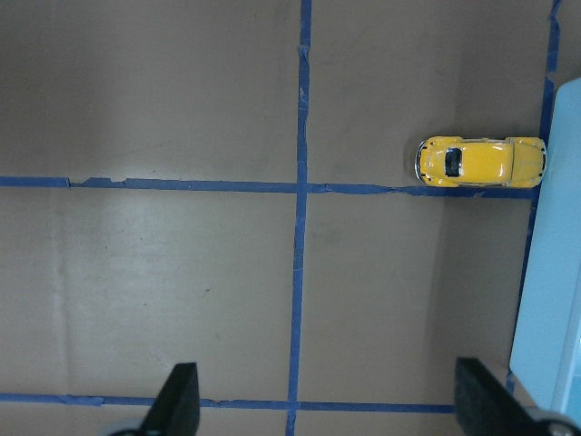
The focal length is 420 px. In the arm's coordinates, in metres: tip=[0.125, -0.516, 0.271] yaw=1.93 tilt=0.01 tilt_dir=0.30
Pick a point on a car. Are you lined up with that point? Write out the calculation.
Car: pixel (448, 161)
Spot straight below the gripper: (305, 246)
Offset right in the picture ≈ 0.135 m
Offset up in the picture ≈ 0.083 m
Picture right, in the arm's axes = (cos(yaw), sin(yaw)) = (cos(1.93), sin(1.93)) = (-0.352, 0.936)
Picture up, in the arm's axes = (-sin(yaw), cos(yaw)) = (-0.936, -0.352)
Move = offset right × picture right + offset up × picture up = 0.135 × (-0.352, 0.936) + 0.083 × (-0.936, -0.352) = (-0.125, 0.097) m
New position = tip + move = (0.125, -0.516) + (-0.125, 0.097) = (0.000, -0.419) m
Distance to move = √((-0.125)² + 0.097²) = 0.158 m
Lined up (within 0.02 m)? 0.158 ≥ 0.02, so no
